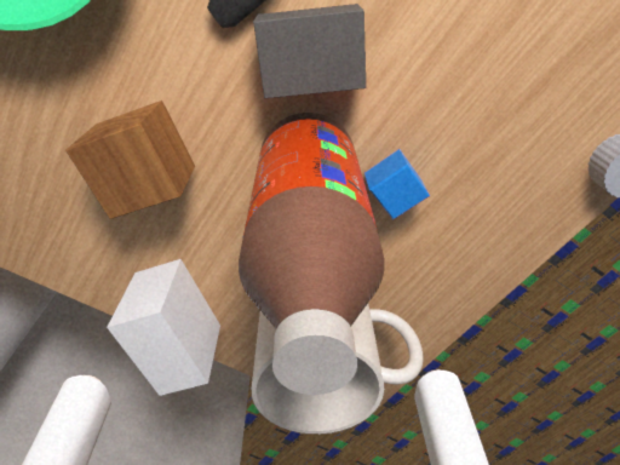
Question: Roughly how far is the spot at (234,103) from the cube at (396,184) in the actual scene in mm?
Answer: 119

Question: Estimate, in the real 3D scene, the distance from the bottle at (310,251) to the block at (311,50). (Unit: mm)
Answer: 128

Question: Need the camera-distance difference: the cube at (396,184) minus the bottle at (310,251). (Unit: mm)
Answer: 119

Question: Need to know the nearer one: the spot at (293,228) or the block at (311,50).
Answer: spot at (293,228)

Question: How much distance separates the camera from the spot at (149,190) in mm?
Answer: 280

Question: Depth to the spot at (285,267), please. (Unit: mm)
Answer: 183

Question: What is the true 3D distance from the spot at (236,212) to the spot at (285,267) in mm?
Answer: 171

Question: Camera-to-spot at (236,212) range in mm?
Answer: 345

